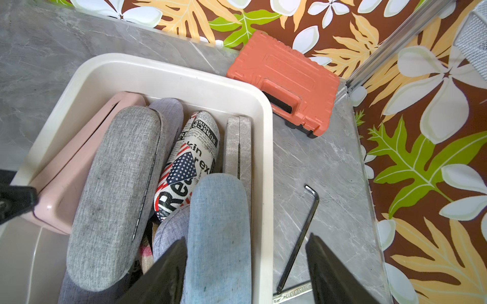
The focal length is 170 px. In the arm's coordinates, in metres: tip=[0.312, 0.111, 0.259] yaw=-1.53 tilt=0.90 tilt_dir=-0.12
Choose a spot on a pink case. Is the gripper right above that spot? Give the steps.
Pink case: pixel (59, 182)
Spot straight below the gripper: (231, 244)
Gap right in the image ≈ -0.145 m
Gap up in the image ≈ 0.042 m
Image right, in the arm's axes = (cos(yaw), sin(yaw)) = (cos(-1.53), sin(-1.53)) = (0.041, -0.999)
Image up, in the arm's axes = (-sin(yaw), cos(yaw)) = (0.999, 0.041)
Move = gap right × image right + gap up × image up = -0.145 × (0.041, -0.999) + 0.042 × (0.999, 0.041) = (0.036, 0.147) m
New position = tip + move = (0.312, 0.111) + (0.036, 0.147) = (0.348, 0.258) m
Length of the move = √(0.036² + 0.147²) = 0.151 m
Lined up (within 0.02 m)? 0.151 ≥ 0.02, so no
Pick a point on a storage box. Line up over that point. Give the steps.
Storage box: pixel (112, 73)
Spot straight below the gripper: (231, 244)
Gap right in the image ≈ -0.148 m
Gap up in the image ≈ 0.170 m
Image right, in the arm's axes = (cos(yaw), sin(yaw)) = (cos(-1.53), sin(-1.53)) = (0.041, -0.999)
Image up, in the arm's axes = (-sin(yaw), cos(yaw)) = (0.999, 0.041)
Move = gap right × image right + gap up × image up = -0.148 × (0.041, -0.999) + 0.170 × (0.999, 0.041) = (0.164, 0.155) m
New position = tip + move = (0.312, 0.111) + (0.164, 0.155) = (0.476, 0.266) m
Length of the move = √(0.164² + 0.155²) = 0.226 m
Already lined up (within 0.02 m)? 0.226 ≥ 0.02, so no
